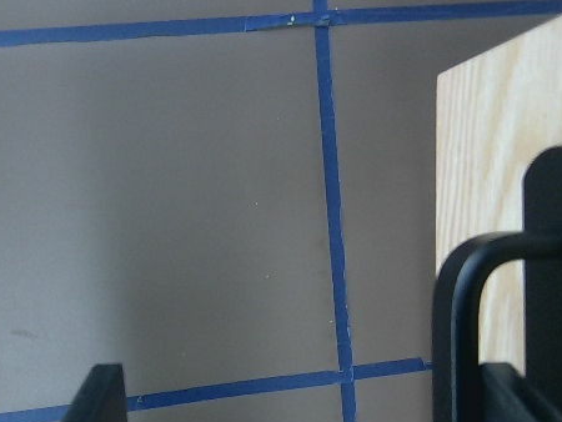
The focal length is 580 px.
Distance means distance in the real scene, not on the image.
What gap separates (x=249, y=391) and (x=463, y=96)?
24.1 centimetres

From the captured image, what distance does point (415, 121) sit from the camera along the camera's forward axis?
39.7 cm

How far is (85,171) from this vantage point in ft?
1.20

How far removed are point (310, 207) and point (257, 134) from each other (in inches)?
2.33

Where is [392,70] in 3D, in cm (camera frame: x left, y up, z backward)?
(-7.3, 9.2, -39.3)

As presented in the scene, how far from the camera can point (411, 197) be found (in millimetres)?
398

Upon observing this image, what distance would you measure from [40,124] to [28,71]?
0.107 feet

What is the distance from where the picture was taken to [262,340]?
1.269 feet

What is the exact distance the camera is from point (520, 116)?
205 mm

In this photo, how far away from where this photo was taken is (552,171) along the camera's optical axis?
0.18 metres

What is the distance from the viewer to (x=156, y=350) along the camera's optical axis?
376 mm

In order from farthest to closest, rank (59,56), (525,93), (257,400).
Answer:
1. (257,400)
2. (59,56)
3. (525,93)

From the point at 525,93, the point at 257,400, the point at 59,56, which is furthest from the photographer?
the point at 257,400

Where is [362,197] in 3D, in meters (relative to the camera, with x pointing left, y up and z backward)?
(-0.054, 0.009, -0.393)

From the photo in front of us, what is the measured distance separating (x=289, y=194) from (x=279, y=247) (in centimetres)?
3.6

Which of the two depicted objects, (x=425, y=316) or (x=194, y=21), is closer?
(x=194, y=21)

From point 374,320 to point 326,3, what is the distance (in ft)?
0.69

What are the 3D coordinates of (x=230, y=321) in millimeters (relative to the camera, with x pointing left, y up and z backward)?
(33, -73, -383)

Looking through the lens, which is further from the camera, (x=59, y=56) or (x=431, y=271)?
(x=431, y=271)

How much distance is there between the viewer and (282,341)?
38.9 cm

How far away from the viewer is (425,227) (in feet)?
1.31

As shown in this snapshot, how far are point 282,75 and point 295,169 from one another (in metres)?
0.06
